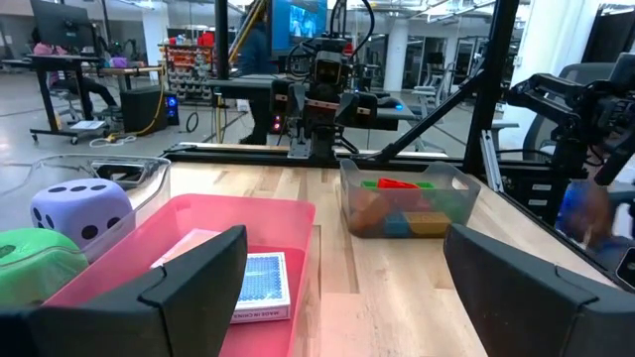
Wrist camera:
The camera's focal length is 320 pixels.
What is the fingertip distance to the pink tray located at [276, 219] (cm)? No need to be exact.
33 centimetres
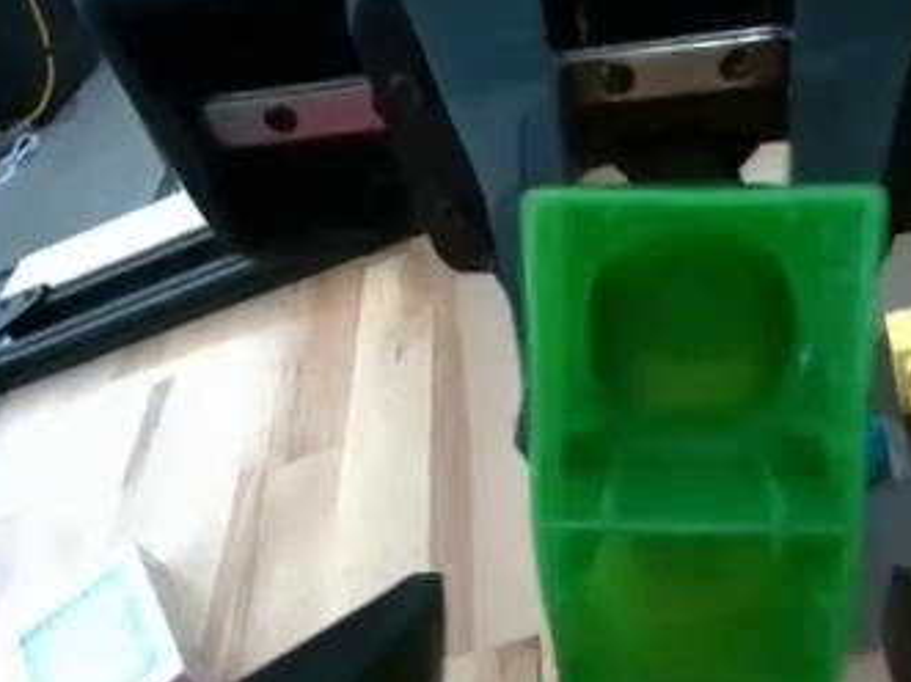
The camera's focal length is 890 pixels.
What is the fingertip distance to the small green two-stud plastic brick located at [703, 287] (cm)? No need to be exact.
4 centimetres
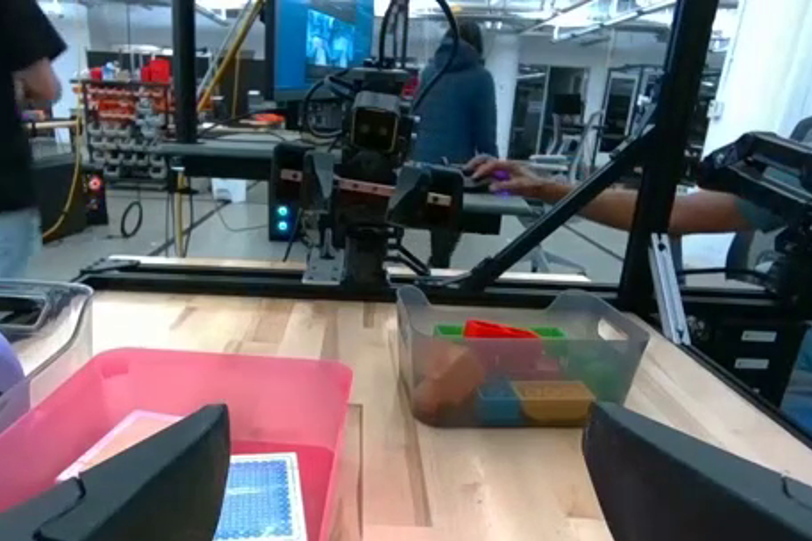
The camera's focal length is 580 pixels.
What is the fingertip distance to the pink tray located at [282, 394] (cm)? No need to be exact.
33 centimetres
